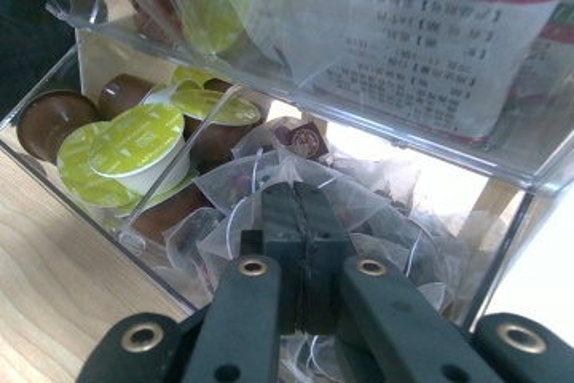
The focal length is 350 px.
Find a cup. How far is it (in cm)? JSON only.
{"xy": [58, 110], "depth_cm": 21.5}
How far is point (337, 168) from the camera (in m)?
0.183
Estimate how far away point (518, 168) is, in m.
0.096
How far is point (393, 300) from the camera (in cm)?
6.1
